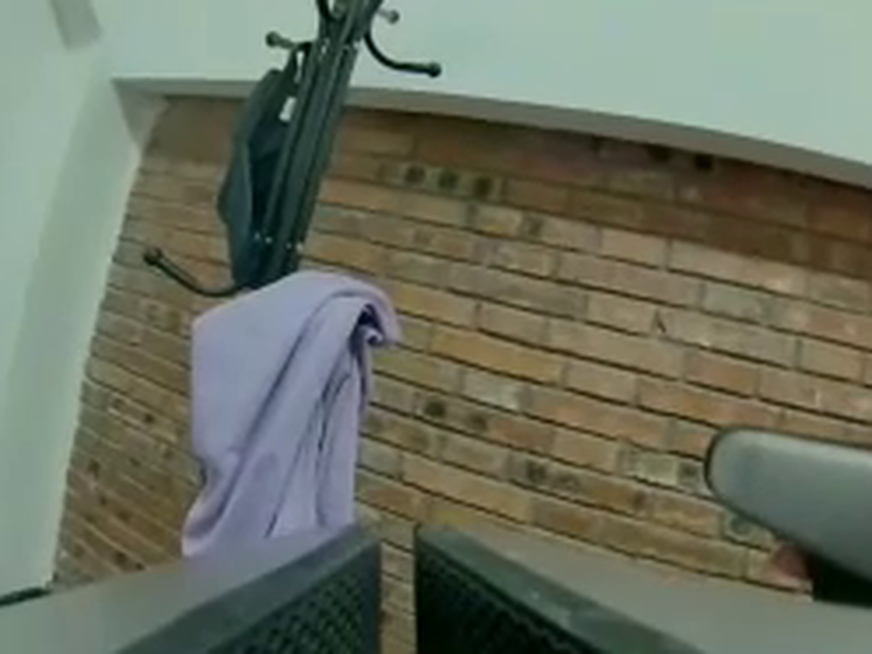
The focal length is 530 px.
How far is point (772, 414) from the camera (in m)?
0.70
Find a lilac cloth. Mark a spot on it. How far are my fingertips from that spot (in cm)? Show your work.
Where the fingertips would meet: at (416, 517), depth: about 11.0 cm
Lilac cloth: at (278, 365), depth: about 46.8 cm
Ahead = object depth - fingertip depth = 46.8 - 11.0 = 35.8 cm
Right of the fingertips: about -10.0 cm
Down from the fingertips: about 2.9 cm
Distance = sqrt(ahead^2 + right^2 + down^2) = sqrt(35.8^2 + (-10.0)^2 + 2.9^2) = 37.3 cm
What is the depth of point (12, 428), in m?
1.02
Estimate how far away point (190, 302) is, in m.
1.11
